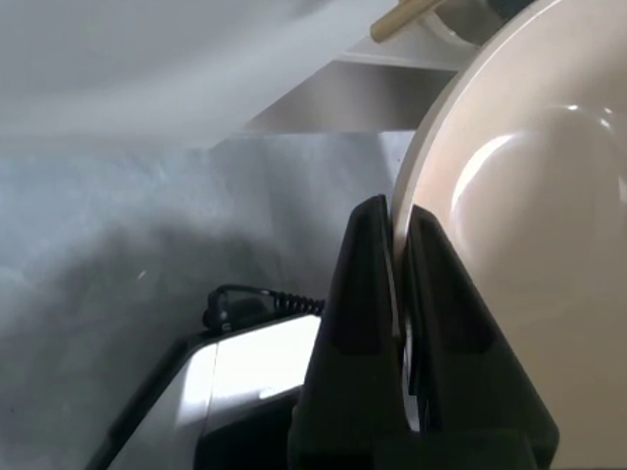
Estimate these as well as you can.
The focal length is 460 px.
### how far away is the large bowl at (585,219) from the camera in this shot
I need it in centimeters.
17.2

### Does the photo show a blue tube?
no

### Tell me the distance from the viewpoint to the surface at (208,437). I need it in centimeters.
50.0

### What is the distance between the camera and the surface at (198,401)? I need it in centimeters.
49.2

